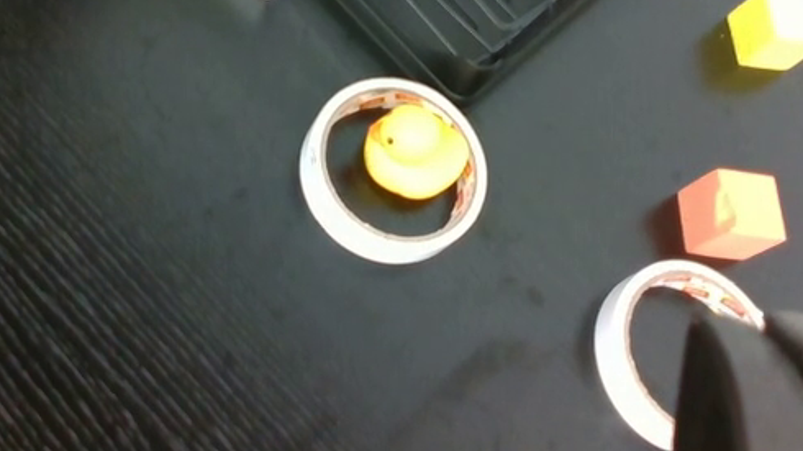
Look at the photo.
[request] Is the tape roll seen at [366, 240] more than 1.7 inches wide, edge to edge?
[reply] yes
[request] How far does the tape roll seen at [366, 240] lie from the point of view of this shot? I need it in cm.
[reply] ~46.9 centimeters
